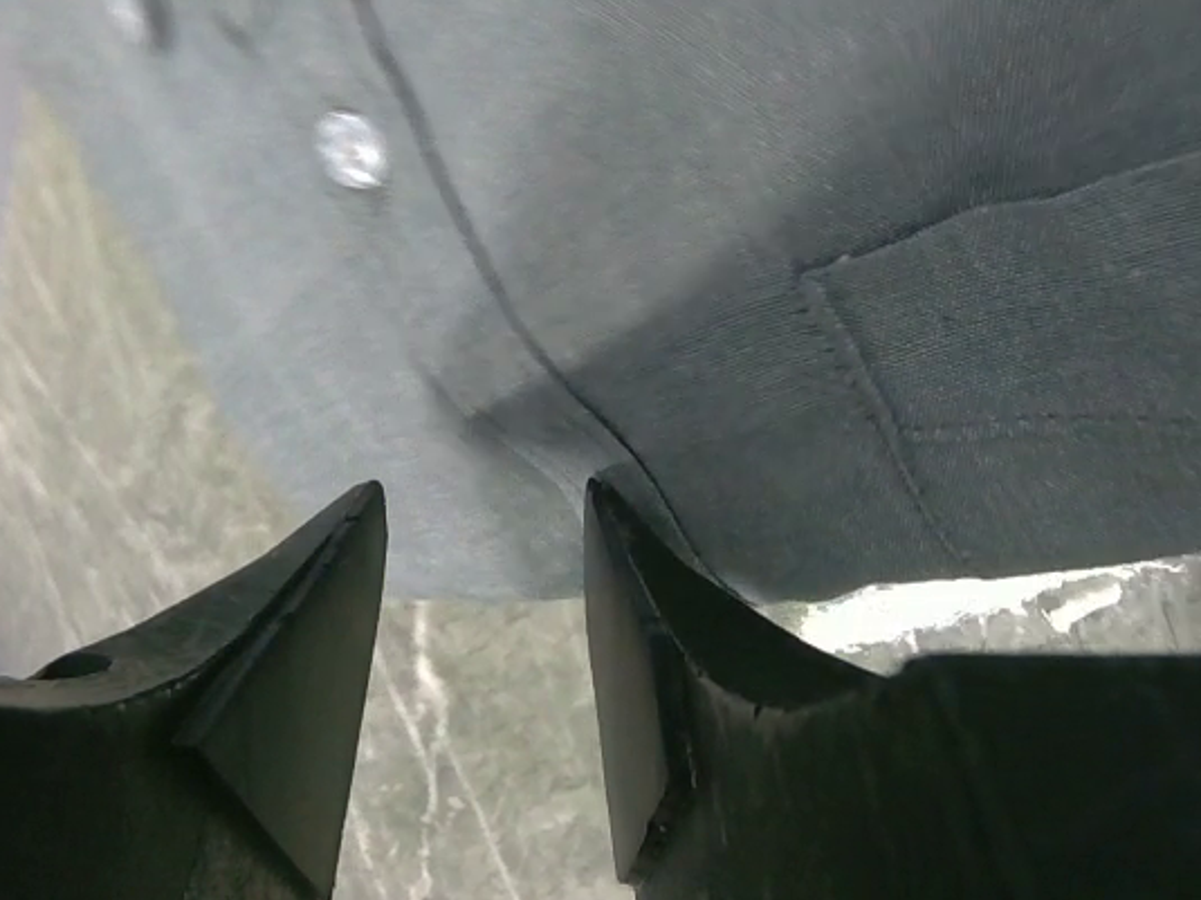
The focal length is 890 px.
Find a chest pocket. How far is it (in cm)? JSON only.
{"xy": [1000, 369], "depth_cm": 9.0}
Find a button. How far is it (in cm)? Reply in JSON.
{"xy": [351, 149], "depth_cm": 13.7}
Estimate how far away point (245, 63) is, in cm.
14.5
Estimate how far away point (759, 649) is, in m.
0.080
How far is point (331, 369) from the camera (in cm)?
18.2
